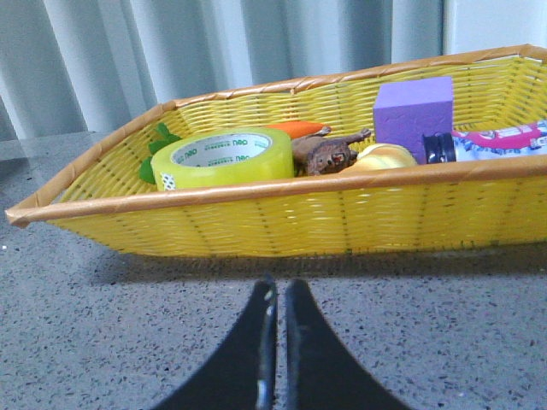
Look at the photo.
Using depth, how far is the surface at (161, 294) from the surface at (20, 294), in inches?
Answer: That's roughly 4.2 in.
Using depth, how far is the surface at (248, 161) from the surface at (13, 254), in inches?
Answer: That's roughly 8.4 in.
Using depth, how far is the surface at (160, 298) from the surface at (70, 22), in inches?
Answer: That's roughly 21.5 in.
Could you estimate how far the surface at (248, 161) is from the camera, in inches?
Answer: Maybe 11.7 in.
